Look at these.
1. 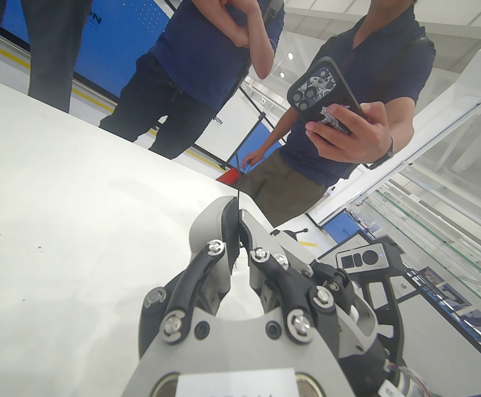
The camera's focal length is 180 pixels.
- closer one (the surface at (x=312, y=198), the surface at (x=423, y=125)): the surface at (x=312, y=198)
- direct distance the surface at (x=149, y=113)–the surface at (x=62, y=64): 48 centimeters
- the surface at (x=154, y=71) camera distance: 60 centimeters
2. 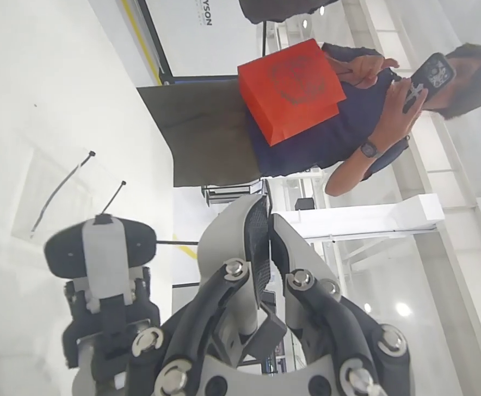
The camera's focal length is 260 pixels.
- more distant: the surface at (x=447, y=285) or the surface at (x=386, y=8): the surface at (x=386, y=8)
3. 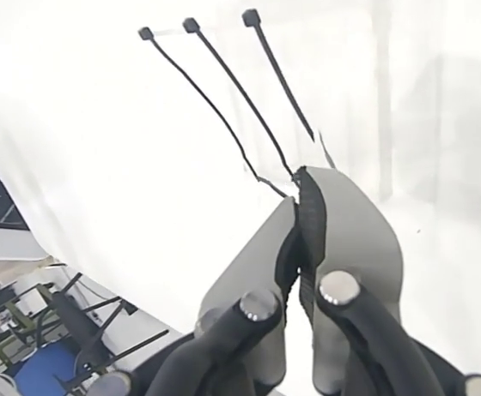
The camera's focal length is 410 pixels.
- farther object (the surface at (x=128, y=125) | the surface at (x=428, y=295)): the surface at (x=128, y=125)
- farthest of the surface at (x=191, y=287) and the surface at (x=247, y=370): the surface at (x=191, y=287)
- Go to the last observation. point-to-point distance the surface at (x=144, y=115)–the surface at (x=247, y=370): 23 centimeters
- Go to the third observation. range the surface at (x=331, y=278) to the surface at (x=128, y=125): 25 centimeters
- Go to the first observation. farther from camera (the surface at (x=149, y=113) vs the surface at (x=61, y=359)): the surface at (x=149, y=113)
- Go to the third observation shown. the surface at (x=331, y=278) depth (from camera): 9 centimeters
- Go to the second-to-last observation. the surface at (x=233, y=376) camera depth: 6 centimeters
